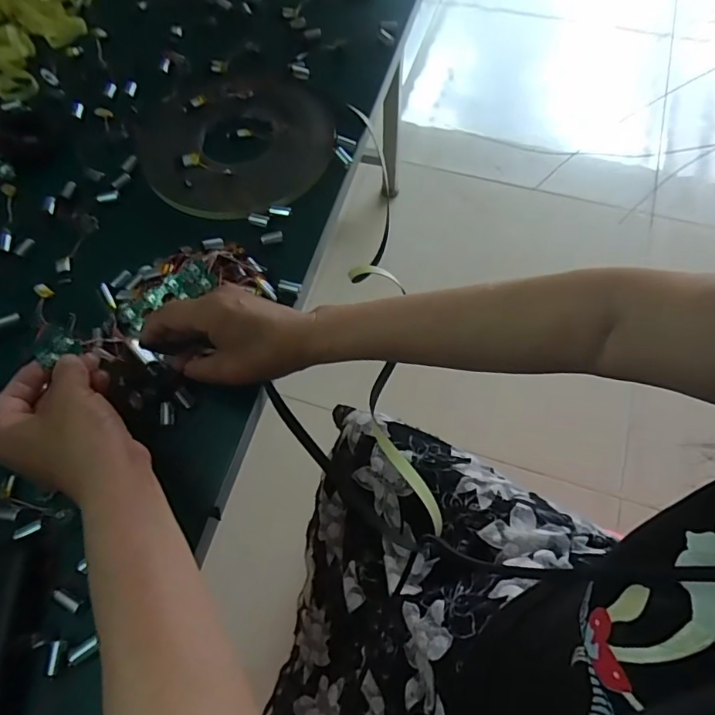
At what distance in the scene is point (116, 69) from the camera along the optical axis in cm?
56.5

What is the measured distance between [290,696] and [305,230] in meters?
0.59

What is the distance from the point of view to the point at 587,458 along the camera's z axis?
104.4cm

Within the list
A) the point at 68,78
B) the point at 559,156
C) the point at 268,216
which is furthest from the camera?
the point at 559,156

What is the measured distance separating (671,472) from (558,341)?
0.88m

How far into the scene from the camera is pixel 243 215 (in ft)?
1.54

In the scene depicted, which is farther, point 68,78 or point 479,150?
point 479,150

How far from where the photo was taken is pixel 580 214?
1.38 metres

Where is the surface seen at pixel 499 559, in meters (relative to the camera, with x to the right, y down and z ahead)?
(0.133, 0.190, 0.480)

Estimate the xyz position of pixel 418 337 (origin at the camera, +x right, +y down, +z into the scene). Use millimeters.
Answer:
(41, -14, 344)

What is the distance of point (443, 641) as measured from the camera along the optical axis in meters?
0.42

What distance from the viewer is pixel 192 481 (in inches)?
15.44

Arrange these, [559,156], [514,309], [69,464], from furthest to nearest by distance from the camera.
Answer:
[559,156], [514,309], [69,464]

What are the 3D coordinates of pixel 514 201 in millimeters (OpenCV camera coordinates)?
(429, -425, 1393)

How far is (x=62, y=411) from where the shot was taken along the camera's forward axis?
0.956 feet

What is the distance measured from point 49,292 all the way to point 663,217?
145.4 centimetres

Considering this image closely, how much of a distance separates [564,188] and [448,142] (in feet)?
1.10

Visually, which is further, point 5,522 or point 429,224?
point 429,224

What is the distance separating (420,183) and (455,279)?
303 mm

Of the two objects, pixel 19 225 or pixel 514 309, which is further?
pixel 19 225

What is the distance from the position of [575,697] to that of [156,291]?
0.38 meters

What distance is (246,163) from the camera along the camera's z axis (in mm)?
489

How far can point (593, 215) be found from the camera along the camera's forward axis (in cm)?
137.1
